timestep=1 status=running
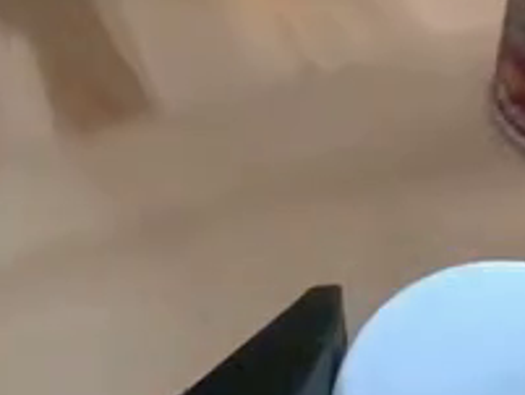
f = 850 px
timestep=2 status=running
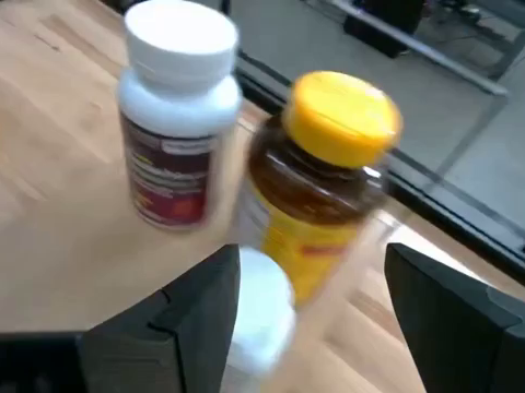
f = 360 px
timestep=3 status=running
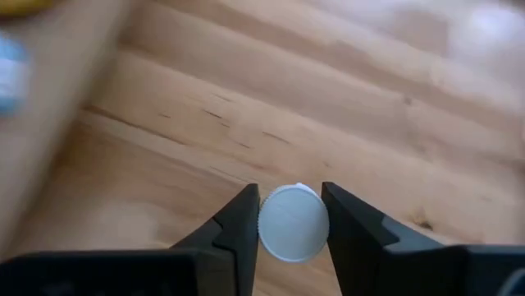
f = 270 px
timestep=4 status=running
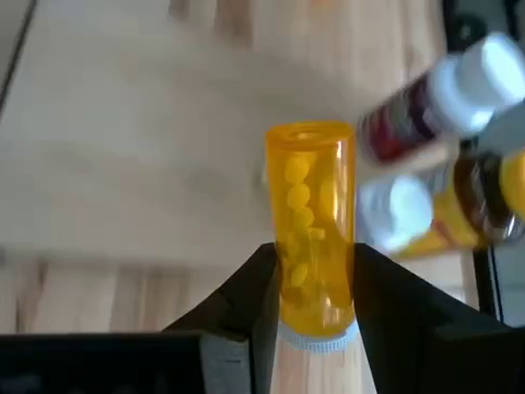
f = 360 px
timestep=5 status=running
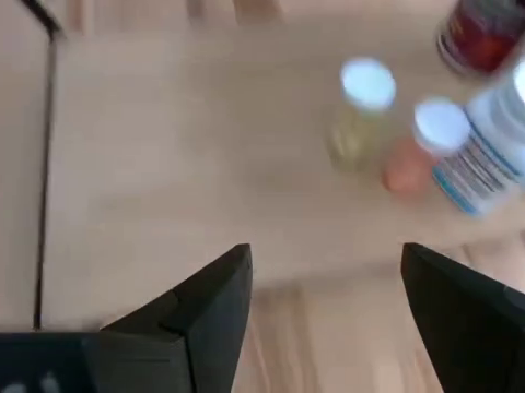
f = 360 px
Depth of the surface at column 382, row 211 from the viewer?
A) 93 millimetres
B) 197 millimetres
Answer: B)
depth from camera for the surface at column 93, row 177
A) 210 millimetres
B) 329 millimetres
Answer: A)
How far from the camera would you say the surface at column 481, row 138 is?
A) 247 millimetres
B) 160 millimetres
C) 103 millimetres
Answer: B)
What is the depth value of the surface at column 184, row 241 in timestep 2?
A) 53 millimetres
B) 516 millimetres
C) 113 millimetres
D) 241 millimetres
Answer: D)
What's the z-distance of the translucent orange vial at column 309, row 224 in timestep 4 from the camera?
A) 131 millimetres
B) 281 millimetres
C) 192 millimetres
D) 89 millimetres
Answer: D)
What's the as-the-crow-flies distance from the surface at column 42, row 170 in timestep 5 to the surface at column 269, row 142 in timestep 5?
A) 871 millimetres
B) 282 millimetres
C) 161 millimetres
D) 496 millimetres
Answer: C)
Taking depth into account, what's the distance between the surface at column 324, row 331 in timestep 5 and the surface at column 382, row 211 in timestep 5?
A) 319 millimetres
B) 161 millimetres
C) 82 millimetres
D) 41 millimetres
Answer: C)
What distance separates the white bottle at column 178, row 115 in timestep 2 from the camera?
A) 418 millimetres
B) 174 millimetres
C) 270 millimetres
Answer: B)
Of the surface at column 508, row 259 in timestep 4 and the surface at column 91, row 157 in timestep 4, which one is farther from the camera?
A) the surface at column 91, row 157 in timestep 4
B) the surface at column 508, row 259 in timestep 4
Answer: B)
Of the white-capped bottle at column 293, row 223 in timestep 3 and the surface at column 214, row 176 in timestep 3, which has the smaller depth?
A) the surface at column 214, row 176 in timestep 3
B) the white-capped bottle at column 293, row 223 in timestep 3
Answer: B)
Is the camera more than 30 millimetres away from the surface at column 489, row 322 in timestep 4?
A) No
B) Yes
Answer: B)
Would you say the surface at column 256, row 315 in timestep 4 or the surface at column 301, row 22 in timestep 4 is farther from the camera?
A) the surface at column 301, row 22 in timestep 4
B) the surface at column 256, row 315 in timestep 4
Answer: A)
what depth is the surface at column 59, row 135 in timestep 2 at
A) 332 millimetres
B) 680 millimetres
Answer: A)
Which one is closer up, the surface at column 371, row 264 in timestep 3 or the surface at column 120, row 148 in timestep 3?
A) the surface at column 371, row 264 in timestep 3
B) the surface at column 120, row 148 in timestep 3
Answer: A)
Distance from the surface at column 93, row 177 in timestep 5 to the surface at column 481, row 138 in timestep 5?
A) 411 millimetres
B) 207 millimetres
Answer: B)
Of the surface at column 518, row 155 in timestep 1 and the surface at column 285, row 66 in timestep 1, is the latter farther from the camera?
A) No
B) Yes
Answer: B)
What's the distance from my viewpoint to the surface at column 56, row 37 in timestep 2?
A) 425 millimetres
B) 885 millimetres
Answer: A)
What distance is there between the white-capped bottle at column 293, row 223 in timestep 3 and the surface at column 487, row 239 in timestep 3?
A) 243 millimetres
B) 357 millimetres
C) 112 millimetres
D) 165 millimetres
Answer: D)
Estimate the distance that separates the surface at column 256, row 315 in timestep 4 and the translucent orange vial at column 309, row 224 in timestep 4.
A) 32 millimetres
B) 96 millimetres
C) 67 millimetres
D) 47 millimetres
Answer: A)
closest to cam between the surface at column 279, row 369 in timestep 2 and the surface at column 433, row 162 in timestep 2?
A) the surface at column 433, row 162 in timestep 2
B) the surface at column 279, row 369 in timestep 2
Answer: B)
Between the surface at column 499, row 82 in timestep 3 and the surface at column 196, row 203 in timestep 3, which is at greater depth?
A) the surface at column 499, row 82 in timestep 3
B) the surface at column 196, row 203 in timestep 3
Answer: A)
